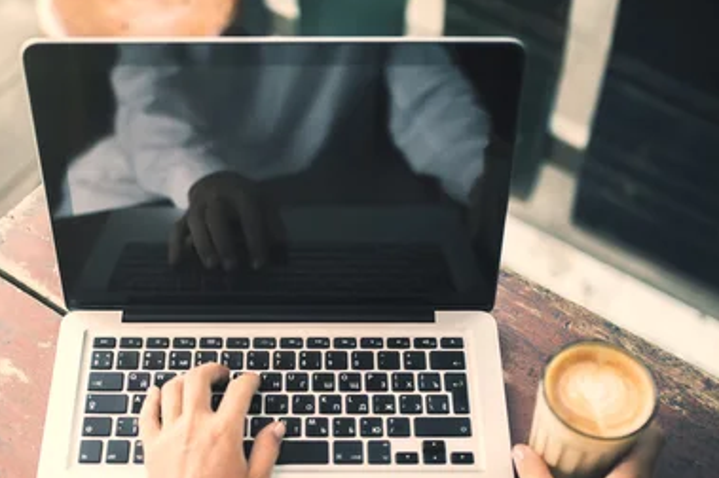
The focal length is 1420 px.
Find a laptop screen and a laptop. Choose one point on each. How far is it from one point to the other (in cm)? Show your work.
Laptop screen: at (277, 171), depth ≈ 94.7 cm
Laptop: at (287, 304), depth ≈ 101.4 cm
Difference in the image plane ≈ 8.7 cm
Depth difference = 101.4 − 94.7 = 6.7 cm
Straight-line distance = √(difference in the image plane² + depth difference²) = √(8.7² + 6.7²) = 11.0 cm
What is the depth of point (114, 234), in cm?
98.2
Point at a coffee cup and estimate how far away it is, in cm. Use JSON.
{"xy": [590, 410], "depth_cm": 91.1}
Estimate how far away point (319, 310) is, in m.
1.014
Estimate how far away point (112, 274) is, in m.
1.001
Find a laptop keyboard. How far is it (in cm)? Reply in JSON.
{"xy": [298, 393], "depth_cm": 98.4}
